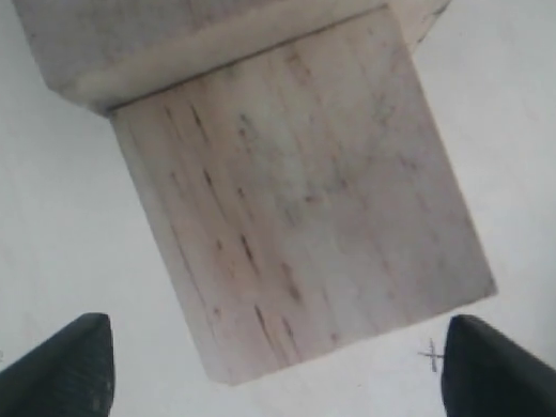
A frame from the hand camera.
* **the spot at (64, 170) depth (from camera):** 17 centimetres
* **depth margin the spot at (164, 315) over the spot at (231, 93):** 7 centimetres
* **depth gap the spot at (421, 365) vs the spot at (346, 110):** 7 centimetres
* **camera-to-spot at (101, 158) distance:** 17 centimetres
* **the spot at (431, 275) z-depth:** 10 centimetres
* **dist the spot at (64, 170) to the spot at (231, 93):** 9 centimetres
